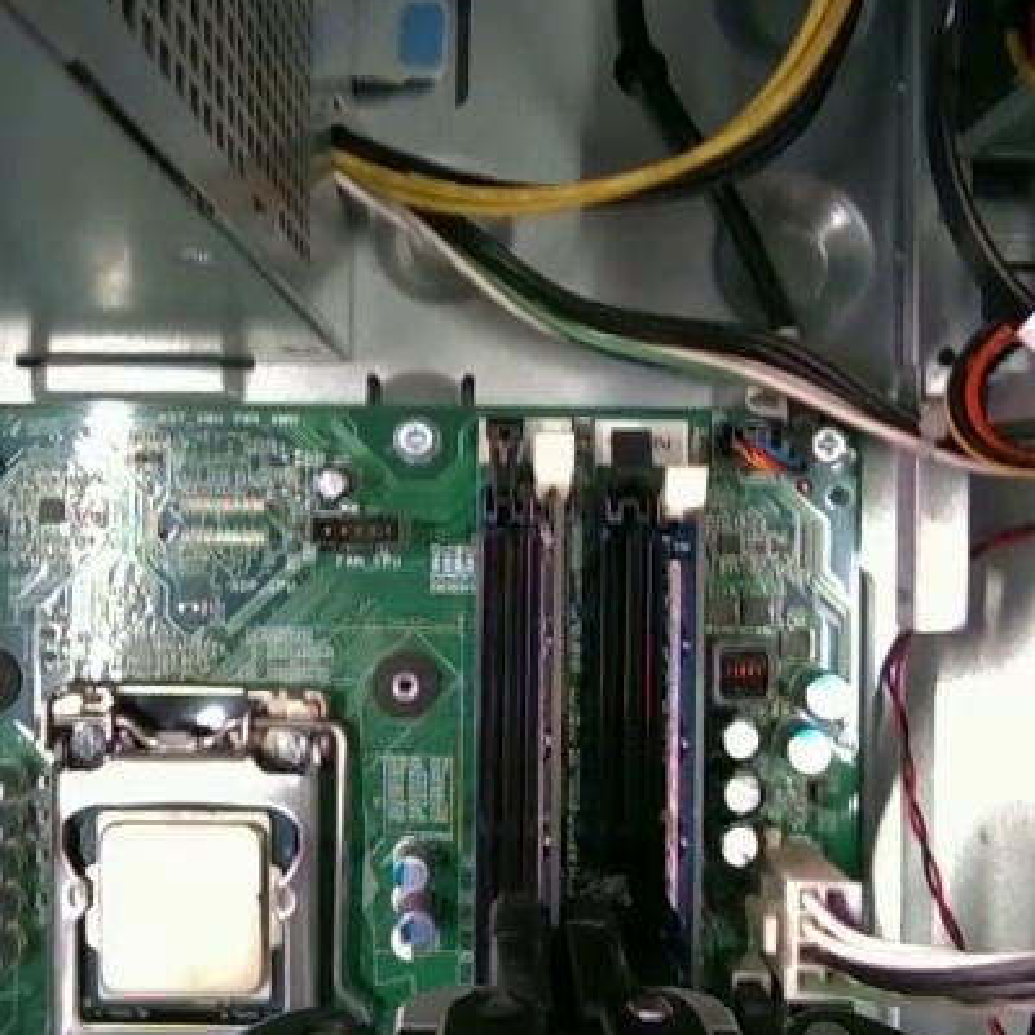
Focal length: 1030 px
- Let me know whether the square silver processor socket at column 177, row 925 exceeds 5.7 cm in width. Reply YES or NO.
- NO
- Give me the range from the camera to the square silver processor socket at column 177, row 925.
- Around 17.6 cm
